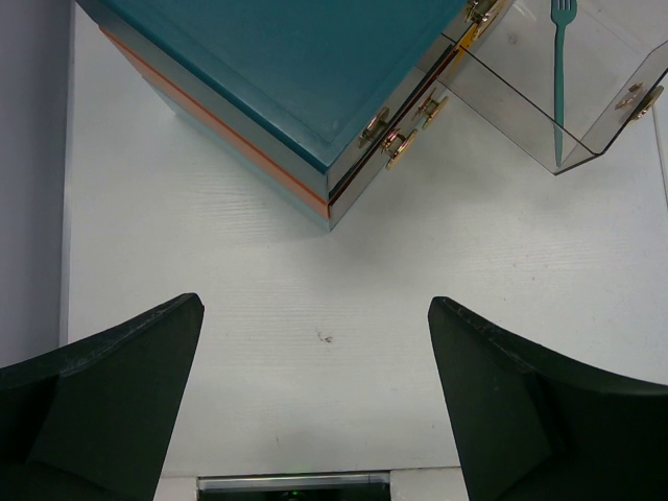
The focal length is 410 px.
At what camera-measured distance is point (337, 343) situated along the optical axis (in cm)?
43.6

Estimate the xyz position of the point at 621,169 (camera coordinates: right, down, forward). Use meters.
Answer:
(0.327, -0.099, 0.452)

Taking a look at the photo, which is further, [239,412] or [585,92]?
[585,92]

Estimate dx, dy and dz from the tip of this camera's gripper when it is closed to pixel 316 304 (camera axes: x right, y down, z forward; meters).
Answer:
(-0.009, 0.033, 0.292)

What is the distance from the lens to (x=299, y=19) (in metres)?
0.225

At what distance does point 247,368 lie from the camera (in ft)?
1.427

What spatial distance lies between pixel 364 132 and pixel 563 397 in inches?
7.46

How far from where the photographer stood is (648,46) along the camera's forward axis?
0.467 metres

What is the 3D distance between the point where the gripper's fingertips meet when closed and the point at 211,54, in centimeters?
15.9

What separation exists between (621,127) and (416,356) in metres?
0.274

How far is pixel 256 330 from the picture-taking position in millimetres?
439

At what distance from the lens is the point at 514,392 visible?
0.083 metres

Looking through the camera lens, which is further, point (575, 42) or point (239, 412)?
point (575, 42)

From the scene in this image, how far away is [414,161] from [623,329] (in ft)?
0.947

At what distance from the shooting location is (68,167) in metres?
0.463

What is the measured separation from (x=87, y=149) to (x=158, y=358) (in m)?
0.448

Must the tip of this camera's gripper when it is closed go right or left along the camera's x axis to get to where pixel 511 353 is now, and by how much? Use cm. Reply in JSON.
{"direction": "right", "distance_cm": 4.6}

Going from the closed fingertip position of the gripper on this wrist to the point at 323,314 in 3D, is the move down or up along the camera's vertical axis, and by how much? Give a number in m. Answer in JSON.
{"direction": "down", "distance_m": 0.045}

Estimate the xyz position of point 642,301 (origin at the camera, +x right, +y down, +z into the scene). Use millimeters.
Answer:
(338, 47, 436)

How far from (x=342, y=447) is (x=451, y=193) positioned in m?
0.296

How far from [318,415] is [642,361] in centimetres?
34.9

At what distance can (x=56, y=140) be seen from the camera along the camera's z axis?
46.4 centimetres

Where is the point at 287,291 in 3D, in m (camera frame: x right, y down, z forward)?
(-0.046, 0.037, 0.443)

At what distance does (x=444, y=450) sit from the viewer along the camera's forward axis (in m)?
0.423
